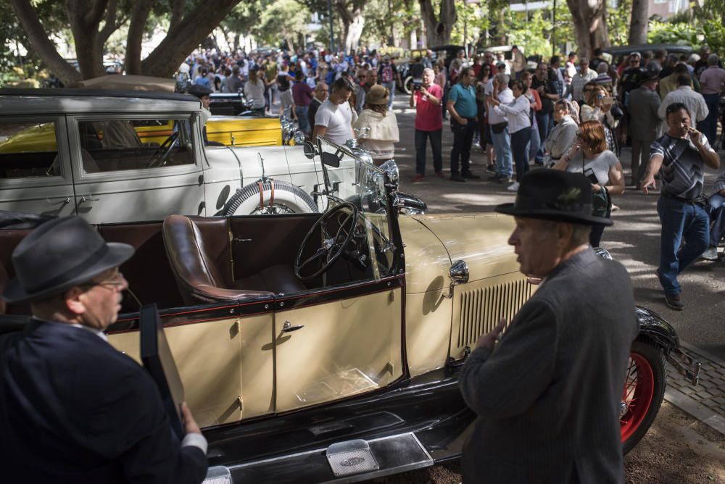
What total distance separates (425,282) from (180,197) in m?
3.46

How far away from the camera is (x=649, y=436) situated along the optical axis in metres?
3.93

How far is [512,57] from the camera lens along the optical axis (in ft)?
76.7

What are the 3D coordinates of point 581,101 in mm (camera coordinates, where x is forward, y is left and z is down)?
(12961, -4237, -2720)

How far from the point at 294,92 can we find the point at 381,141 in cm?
659

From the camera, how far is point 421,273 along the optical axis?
3.56m

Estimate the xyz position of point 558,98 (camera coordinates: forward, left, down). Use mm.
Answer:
(12336, -3618, -2642)

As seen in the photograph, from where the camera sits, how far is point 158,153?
625 centimetres

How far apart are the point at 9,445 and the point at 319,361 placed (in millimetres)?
1782

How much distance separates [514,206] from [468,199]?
768 cm

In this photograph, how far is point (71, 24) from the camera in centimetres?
1155

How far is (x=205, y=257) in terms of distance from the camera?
3840mm

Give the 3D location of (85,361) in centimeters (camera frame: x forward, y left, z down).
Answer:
(167, 69, 30)

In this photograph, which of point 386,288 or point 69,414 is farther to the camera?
point 386,288

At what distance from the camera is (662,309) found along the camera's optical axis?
18.7 feet

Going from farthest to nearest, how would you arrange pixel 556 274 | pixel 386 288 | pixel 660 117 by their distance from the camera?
1. pixel 660 117
2. pixel 386 288
3. pixel 556 274

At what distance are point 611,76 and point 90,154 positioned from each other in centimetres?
1152

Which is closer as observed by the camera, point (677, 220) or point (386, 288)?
point (386, 288)

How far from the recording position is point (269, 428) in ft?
10.9

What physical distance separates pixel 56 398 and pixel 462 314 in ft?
8.08

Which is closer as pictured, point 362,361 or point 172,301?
point 362,361

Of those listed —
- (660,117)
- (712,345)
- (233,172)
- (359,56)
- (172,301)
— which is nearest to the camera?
(172,301)

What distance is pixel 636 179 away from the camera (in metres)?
10.0
